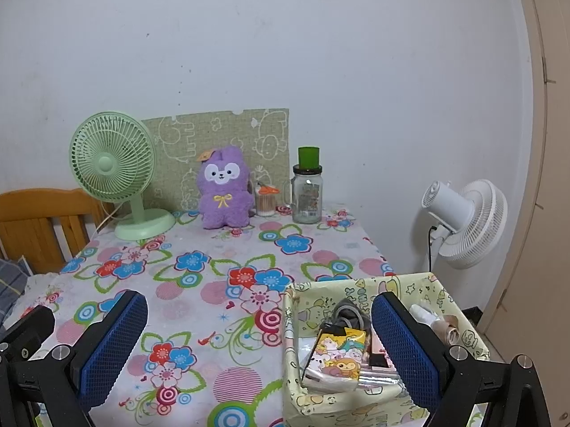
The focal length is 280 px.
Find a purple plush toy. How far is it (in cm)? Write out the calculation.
Position in the image: (222, 181)
Endpoints: (198, 188), (247, 185)
Size in pixels = sqrt((247 - 198)**2 + (188 - 185)**2) = 49 px
Actual size ~ 12.6 cm
Distance = focal length * actual size / size in pixels = 280 * 12.6 / 49 = 72.0 cm
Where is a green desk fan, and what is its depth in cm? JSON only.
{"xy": [110, 146], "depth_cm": 51.7}
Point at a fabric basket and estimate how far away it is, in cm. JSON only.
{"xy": [353, 412], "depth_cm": 16.9}
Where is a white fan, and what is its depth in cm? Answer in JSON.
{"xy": [472, 215], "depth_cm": 61.5}
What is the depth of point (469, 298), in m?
1.004
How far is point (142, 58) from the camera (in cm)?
63.9
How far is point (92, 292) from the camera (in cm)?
44.4
